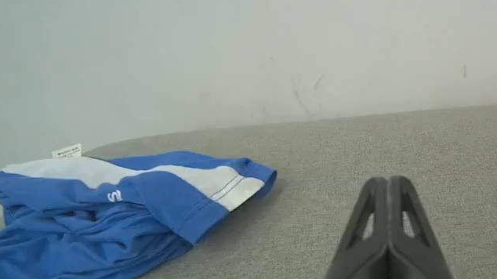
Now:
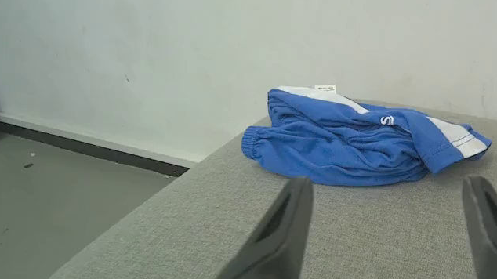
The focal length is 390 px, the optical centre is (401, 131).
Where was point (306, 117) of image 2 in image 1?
[31, 208]
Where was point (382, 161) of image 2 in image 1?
[116, 254]
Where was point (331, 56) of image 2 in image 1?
[105, 90]
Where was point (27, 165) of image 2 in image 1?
out of view
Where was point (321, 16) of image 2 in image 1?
[70, 45]
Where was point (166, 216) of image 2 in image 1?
out of view
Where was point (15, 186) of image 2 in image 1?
out of view
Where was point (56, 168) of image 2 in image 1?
out of view
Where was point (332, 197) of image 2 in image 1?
out of view
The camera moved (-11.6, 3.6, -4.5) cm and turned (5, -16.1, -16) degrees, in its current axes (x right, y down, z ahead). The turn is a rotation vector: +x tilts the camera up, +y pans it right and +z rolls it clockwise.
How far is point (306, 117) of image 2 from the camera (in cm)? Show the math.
Match in image 1: (31, 208)
Lens distortion: too large to triangulate
Depth: about 42.4 cm
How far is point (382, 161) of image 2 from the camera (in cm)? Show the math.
Match in image 1: (116, 254)
Lens distortion: too large to triangulate
Depth: about 34.2 cm
